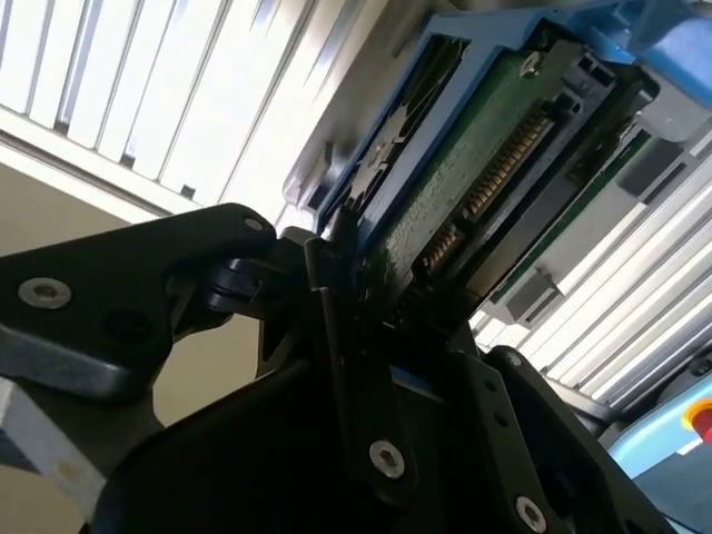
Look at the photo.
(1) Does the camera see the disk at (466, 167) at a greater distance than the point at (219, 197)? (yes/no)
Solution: no
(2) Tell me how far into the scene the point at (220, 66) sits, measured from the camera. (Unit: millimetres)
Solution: approx. 257mm
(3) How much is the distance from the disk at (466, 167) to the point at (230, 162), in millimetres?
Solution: approx. 219mm
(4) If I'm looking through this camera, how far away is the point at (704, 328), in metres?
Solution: approx. 0.355m
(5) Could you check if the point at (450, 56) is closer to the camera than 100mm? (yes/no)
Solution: no
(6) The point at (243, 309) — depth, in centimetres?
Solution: approx. 10.7cm
